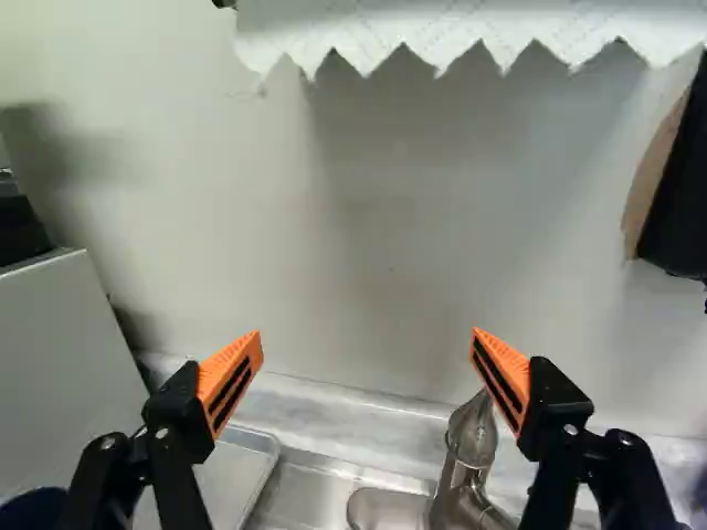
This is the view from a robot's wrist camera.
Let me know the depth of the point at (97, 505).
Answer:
The depth is 7.9 centimetres.
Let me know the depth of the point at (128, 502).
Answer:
The depth is 9.9 centimetres.
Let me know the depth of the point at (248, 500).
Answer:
The depth is 34.7 centimetres.
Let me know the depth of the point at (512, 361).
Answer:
The depth is 13.8 centimetres.
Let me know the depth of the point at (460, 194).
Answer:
The depth is 27.6 centimetres.
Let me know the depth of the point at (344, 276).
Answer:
The depth is 34.2 centimetres.
